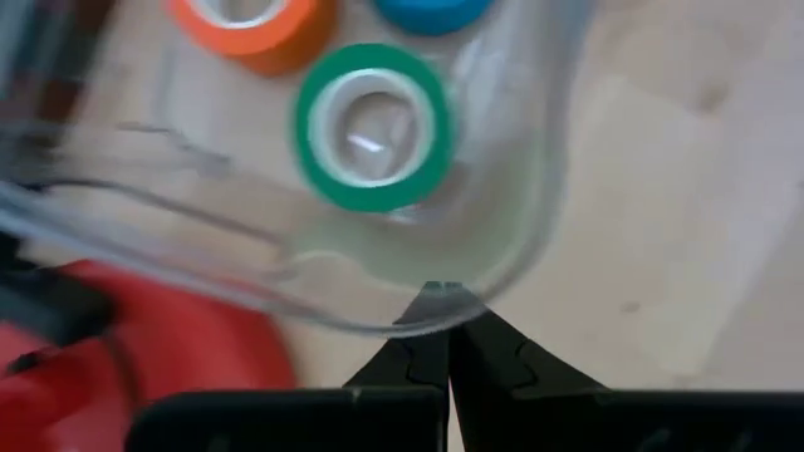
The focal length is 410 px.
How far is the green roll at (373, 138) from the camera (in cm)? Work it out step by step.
Actual size ≈ 6.0 cm
Edges: (373, 44), (373, 211)
Size in pixels = 211 − 44 = 167 px
Distance from the camera = focal length × actual size / size in pixels = 410 × 6.0 / 167 = 14.7 cm
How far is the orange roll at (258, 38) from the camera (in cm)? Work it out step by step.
Actual size ≈ 5.1 cm
Edges: (194, 38), (329, 38)
Size in pixels = 329 − 194 = 135 px
Distance from the camera = focal length × actual size / size in pixels = 410 × 5.1 / 135 = 15.5 cm
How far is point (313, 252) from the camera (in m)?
0.185
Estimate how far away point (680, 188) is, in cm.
16.4
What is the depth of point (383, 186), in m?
0.147
